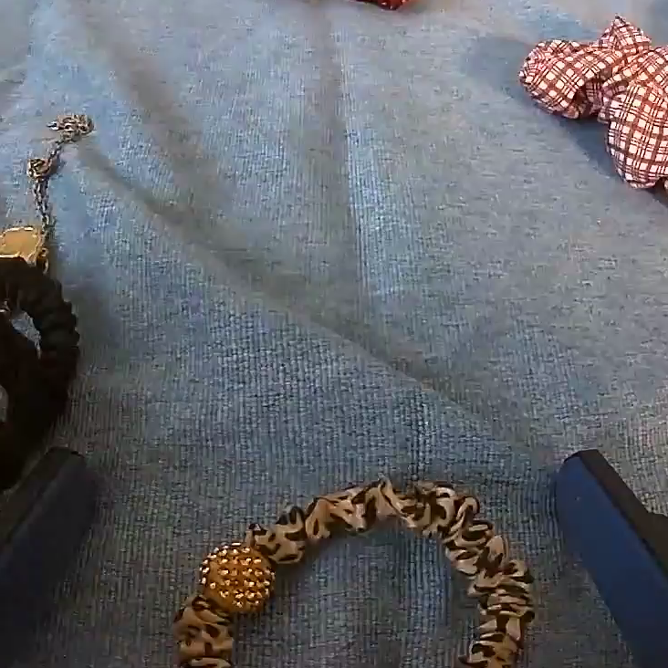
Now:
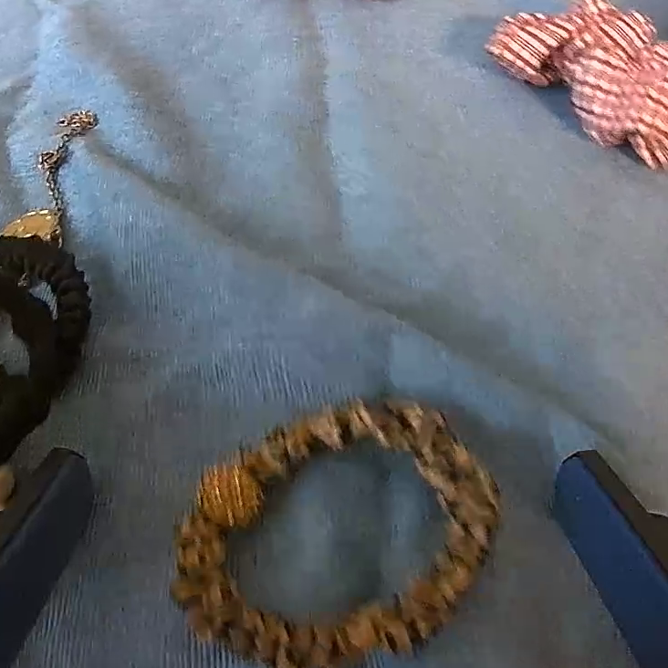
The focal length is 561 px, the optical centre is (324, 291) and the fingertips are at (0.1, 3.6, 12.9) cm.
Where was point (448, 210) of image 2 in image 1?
[473, 252]
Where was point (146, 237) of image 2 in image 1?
[142, 267]
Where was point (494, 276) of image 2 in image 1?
[520, 328]
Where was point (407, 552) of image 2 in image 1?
[435, 650]
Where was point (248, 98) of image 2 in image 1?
[258, 112]
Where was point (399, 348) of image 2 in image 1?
[426, 417]
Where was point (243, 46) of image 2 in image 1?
[252, 55]
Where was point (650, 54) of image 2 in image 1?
out of view
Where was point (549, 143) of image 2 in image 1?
[580, 182]
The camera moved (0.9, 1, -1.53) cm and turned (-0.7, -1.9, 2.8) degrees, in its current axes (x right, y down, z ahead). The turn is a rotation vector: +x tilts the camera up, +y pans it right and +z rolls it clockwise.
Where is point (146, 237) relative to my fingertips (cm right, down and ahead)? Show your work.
In image 1: (142, 267)
Lens distortion: small
Corrected for the turn = (142, 267) rotated by (0.7, 1.9, -2.8) degrees = (161, 269)
Shift in y = 269 - 237 = 32 px
Pixels from centre = 269 - 291 = -22 px
Depth = (focal length * move down - pixels from centre * move ahead) / shift = (561 * 1 - (-22) * (-1.53)) / 32 = (561 - 33.66) / 32 = 527.34 / 32 = 16.5 cm
Right of the camera ≈ -5.4 cm
Down from the camera ≈ -1.7 cm
From the fingertips = (right, down, depth) - fingertips = (-5.4, -1.7, 16.5) - (0.1, 3.6, 12.9) = (-5.5, -5.3, 3.6) cm
Between the fingers? no
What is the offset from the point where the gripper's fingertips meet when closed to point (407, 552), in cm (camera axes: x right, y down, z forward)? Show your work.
In image 1: (435, 650)
Lens distortion: too large to triangulate
Depth ≈ 10.5 cm
Right of the camera ≈ 1.7 cm
Down from the camera ≈ 5.3 cm
From the fingertips = (right, down, depth) - fingertips = (1.7, 5.3, 10.5) - (0.1, 3.6, 12.9) = (1.6, 1.7, -2.4) cm
Between the fingers? maybe
